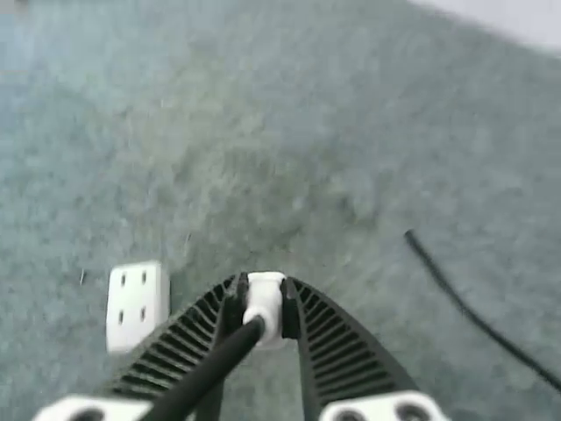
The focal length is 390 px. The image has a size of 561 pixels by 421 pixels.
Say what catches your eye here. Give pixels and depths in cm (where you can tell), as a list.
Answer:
- small white plug [266, 307]: 11.7 cm
- black cord [478, 318]
- white outlet socket [137, 305]: 22.4 cm

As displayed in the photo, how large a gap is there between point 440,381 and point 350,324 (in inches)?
5.96

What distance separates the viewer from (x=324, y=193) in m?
0.289

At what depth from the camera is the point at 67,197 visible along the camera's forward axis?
28.7 cm

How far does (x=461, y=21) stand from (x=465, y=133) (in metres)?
0.155

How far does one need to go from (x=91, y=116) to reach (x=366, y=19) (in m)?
0.279

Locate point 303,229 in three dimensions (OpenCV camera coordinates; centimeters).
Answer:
(1.0, 1.3, 27.2)

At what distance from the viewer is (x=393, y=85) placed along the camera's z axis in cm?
35.1

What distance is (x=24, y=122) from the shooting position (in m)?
0.328

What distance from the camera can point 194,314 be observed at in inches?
4.15

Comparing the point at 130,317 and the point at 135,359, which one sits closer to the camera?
the point at 135,359

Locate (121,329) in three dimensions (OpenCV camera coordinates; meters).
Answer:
(-0.092, 0.065, 0.218)

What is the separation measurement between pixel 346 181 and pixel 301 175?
0.111ft

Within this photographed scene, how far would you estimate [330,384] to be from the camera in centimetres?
8.4

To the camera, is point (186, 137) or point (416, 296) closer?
point (416, 296)

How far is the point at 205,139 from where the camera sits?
12.46 inches

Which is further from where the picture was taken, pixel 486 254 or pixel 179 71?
pixel 179 71

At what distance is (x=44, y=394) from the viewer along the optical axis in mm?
218
